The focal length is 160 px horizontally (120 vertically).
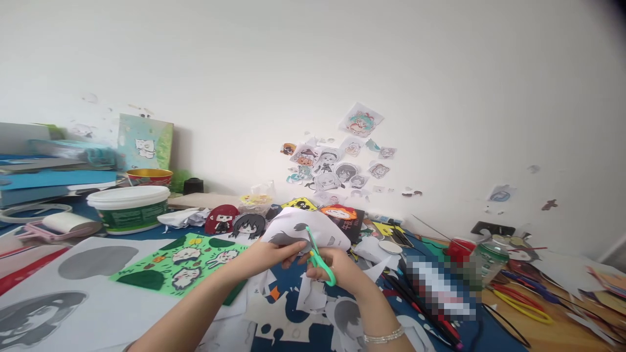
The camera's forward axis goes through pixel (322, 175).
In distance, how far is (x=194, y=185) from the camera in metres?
0.64

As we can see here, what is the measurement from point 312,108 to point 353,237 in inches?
48.32

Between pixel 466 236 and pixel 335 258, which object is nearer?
pixel 335 258

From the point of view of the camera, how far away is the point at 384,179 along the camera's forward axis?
2.253ft

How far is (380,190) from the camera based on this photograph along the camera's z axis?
701 mm

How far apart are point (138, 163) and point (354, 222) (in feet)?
3.10

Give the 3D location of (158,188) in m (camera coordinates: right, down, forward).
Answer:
(-0.452, 0.049, 0.430)

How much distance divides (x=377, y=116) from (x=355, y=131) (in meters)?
0.11

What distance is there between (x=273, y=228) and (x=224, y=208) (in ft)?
1.01

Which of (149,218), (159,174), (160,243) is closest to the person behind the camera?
(160,243)

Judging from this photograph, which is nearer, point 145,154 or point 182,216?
point 182,216

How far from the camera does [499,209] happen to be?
762mm

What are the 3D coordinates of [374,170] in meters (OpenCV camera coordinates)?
(0.224, -0.025, 0.671)

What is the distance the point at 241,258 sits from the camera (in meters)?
0.22

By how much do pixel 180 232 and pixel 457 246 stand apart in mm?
911

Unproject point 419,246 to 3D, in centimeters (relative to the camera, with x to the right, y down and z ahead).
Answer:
(35.9, 35.0, 57.7)

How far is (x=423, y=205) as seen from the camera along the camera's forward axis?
0.72 m

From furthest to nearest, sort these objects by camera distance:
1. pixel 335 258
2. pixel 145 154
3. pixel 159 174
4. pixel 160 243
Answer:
pixel 145 154 → pixel 159 174 → pixel 160 243 → pixel 335 258

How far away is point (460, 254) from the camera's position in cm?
57.1

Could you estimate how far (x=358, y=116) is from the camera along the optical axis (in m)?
0.60

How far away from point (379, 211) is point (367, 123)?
50.6 centimetres

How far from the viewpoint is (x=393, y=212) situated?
71.8 centimetres

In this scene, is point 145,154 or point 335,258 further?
point 145,154
